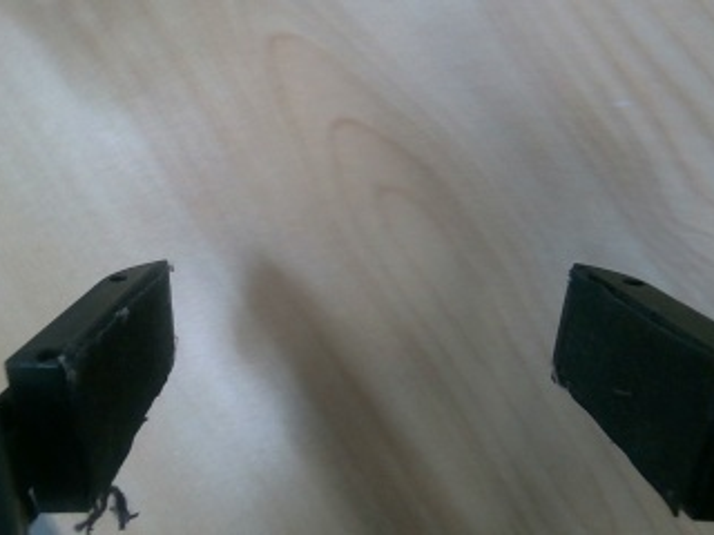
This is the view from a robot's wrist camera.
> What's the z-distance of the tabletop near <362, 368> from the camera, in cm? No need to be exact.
13 cm
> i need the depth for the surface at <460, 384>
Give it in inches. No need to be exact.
5 in
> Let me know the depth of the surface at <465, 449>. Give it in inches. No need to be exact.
5 in
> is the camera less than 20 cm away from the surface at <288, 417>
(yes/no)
yes
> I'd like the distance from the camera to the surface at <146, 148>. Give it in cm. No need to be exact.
13 cm
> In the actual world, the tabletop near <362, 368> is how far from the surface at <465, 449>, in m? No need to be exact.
0.03 m
